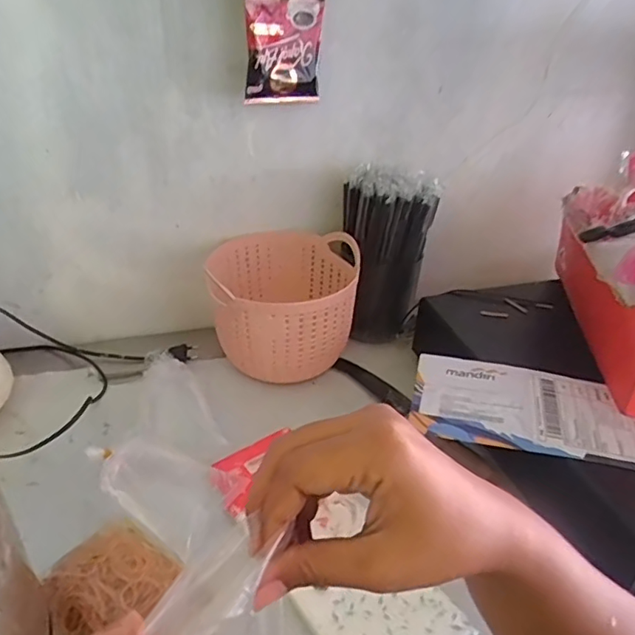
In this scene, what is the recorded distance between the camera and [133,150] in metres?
0.612

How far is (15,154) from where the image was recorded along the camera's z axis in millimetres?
585

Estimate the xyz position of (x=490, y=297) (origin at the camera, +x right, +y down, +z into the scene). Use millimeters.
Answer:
(213, -25, 672)

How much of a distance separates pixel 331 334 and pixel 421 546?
398 millimetres

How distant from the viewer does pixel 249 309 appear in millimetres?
584

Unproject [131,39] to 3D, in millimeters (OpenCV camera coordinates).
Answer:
(-188, -280, 551)

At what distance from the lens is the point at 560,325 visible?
63.5 centimetres

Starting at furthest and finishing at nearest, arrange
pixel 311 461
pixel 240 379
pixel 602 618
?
pixel 240 379 → pixel 602 618 → pixel 311 461

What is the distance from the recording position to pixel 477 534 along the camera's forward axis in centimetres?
23.9

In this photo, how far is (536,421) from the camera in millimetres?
487

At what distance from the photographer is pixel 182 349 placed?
689 millimetres

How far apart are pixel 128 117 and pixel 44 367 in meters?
0.321

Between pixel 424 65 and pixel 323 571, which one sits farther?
pixel 424 65

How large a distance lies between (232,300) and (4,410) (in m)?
0.279

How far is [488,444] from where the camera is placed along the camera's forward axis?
47.8 centimetres

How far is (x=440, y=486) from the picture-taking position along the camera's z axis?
0.772 ft

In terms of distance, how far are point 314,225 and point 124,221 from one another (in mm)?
235

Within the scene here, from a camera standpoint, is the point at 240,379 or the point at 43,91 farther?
the point at 240,379

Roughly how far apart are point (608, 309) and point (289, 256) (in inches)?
15.23

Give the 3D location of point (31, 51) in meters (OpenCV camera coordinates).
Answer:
(-0.281, -0.262, 0.538)

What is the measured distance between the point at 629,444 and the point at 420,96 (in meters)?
0.470

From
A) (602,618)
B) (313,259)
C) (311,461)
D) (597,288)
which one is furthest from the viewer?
(313,259)

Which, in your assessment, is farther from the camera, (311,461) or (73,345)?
(73,345)
